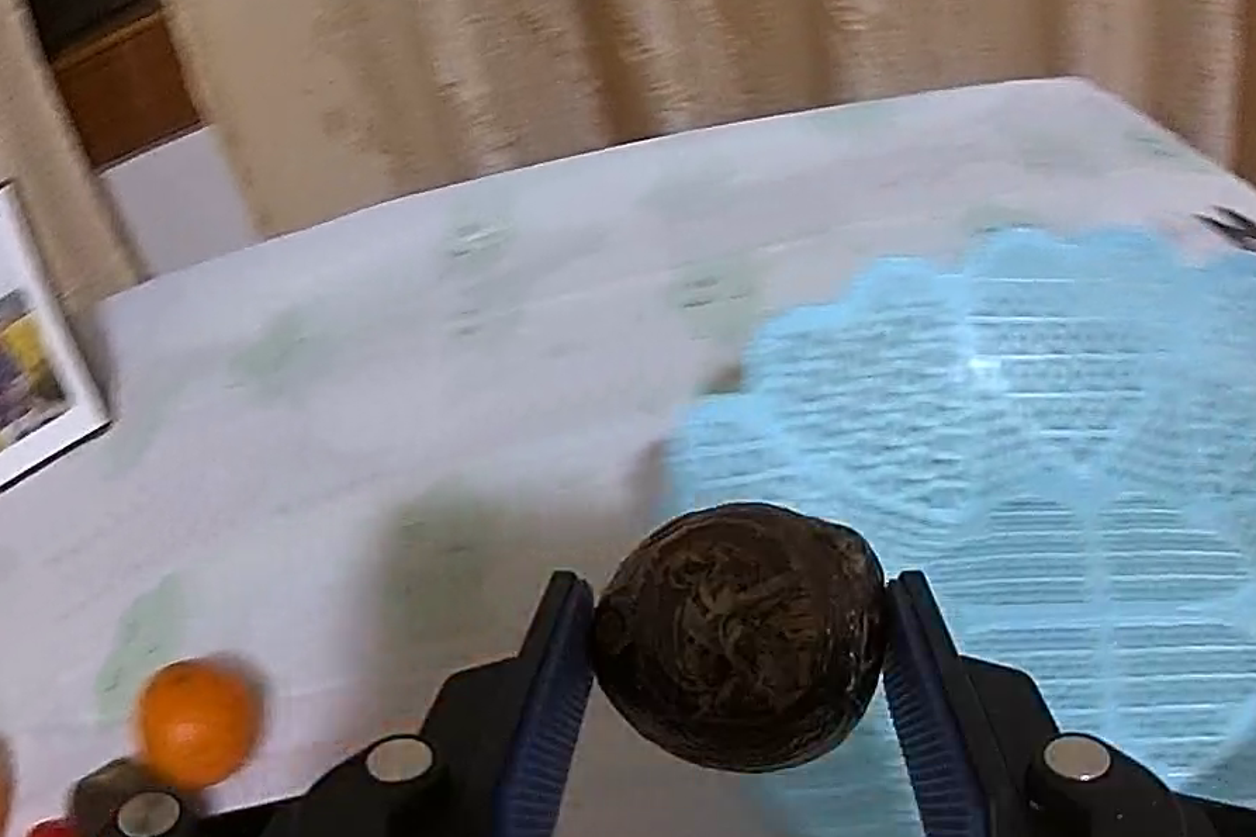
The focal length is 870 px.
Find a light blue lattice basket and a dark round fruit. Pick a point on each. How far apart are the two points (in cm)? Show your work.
Light blue lattice basket: pixel (1173, 490), depth ≈ 23.4 cm
Dark round fruit: pixel (736, 636), depth ≈ 10.8 cm
Gap across the image ≈ 13.2 cm
Depth gap = 23.4 - 10.8 = 12.6 cm
Total distance = √(gap across the image² + depth gap²) = √(13.2² + 12.6²) = 18.2 cm
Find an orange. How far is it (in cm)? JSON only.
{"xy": [196, 712], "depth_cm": 19.4}
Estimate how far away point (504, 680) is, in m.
0.090
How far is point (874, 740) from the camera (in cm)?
17.9
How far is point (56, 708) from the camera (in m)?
0.229
